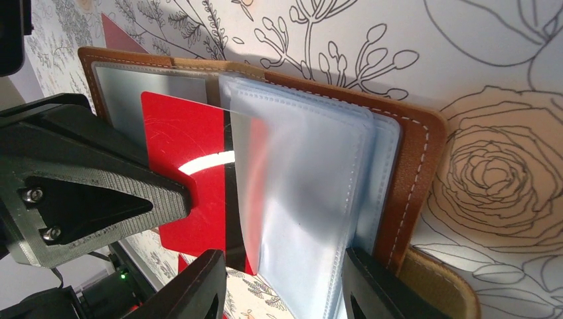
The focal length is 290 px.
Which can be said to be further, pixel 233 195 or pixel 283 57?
pixel 233 195

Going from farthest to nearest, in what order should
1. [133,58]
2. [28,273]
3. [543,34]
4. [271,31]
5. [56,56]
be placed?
[28,273] → [56,56] → [133,58] → [271,31] → [543,34]

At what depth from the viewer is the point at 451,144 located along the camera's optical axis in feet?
0.218

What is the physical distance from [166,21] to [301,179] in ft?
0.334

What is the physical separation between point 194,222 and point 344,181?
3.20 inches

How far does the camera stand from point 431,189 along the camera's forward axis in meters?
0.074

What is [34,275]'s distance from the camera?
0.602 m

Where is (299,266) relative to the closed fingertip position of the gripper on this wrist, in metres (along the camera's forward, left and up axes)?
(0.014, -0.005, -0.006)

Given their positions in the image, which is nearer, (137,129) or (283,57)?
(283,57)

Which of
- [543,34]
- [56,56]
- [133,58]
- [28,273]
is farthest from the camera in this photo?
[28,273]

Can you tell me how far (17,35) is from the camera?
12.4 centimetres

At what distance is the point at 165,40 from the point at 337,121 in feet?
0.353

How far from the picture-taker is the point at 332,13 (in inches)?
2.97

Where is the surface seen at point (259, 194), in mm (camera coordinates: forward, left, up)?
(111, 9, -13)

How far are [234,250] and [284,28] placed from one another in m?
0.096

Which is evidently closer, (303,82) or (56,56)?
(303,82)

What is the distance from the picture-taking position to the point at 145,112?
112 millimetres

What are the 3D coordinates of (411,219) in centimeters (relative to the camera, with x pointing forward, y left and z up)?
(7.6, -3.5, -1.5)

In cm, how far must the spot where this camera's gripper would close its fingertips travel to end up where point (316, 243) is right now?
1.2

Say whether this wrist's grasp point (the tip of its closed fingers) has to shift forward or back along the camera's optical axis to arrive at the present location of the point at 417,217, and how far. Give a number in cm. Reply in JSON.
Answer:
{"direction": "back", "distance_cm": 2.0}

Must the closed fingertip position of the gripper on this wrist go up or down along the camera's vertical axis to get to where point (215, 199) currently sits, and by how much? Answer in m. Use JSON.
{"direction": "up", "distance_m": 0.018}

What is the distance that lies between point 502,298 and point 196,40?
13.6 centimetres

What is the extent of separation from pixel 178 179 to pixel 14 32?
0.094 m

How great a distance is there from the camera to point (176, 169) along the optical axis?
121 mm

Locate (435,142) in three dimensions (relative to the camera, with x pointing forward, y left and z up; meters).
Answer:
(0.067, -0.036, 0.005)

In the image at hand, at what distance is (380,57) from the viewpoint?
0.233ft

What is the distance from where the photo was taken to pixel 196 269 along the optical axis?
0.076 m
